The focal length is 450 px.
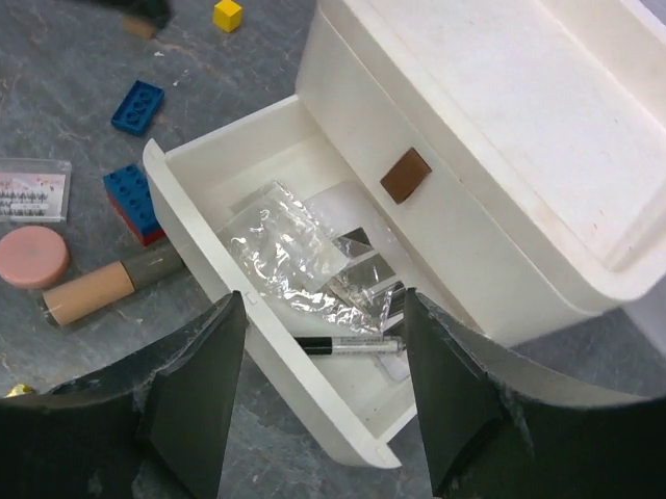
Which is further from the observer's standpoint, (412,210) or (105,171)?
(105,171)

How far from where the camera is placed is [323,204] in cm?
39.8

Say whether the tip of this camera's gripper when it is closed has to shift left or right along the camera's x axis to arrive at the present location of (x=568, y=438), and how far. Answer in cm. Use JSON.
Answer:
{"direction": "right", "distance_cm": 2.9}

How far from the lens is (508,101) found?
29.4 cm

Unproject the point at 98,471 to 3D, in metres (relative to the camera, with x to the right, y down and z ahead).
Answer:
(-0.030, 0.029, 0.057)

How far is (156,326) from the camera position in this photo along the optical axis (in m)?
0.40

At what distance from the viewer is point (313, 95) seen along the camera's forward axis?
0.34m

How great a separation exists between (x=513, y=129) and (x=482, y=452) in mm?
252

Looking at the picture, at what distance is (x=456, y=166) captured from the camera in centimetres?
26.3

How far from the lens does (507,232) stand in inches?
10.09

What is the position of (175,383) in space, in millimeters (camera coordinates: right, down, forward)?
(-29, 24, 81)

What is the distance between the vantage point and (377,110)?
0.29 metres

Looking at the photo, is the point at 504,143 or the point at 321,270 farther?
the point at 321,270

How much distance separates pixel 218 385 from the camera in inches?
4.35

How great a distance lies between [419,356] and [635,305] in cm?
57.7

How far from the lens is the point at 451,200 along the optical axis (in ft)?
0.91

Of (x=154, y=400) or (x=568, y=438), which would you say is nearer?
(x=568, y=438)

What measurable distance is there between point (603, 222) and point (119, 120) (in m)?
0.45

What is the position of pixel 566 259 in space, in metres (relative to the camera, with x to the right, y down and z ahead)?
(0.122, 0.005, 0.235)

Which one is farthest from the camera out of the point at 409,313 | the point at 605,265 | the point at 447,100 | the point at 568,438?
the point at 447,100

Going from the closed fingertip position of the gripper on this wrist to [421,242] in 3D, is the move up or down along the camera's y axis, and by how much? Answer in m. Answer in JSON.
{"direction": "up", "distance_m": 0.022}

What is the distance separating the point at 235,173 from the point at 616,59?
305mm

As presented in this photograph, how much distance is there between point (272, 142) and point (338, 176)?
2.82 inches

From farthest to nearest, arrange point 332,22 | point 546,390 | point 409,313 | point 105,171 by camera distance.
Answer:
point 105,171, point 332,22, point 409,313, point 546,390

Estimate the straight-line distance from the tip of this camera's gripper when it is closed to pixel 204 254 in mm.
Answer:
161

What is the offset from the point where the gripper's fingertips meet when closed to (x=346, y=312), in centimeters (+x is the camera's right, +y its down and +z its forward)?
(1.3, 3.3, 20.9)

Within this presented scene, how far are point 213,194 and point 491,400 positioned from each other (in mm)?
337
